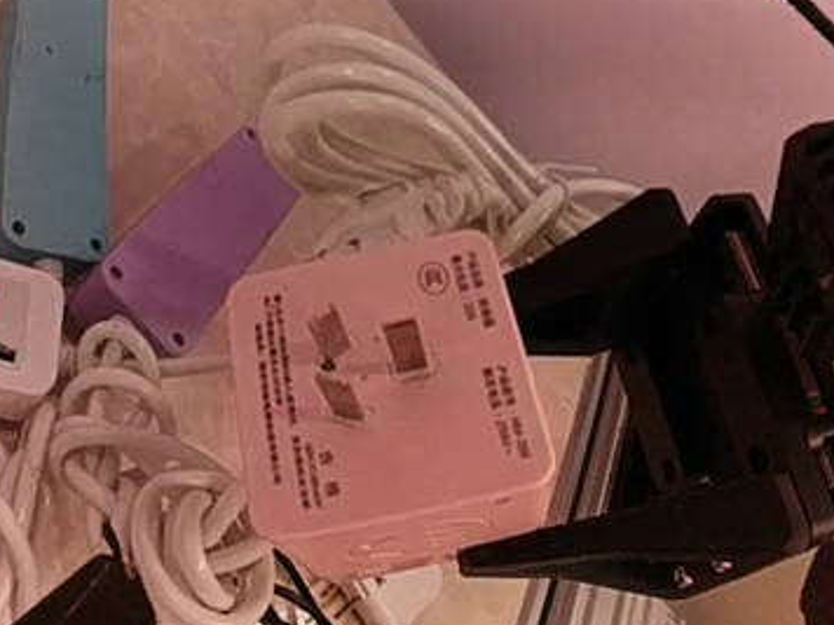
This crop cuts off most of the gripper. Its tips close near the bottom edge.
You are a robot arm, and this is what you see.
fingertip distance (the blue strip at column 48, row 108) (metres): 0.313
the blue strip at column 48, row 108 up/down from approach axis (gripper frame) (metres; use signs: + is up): -0.026
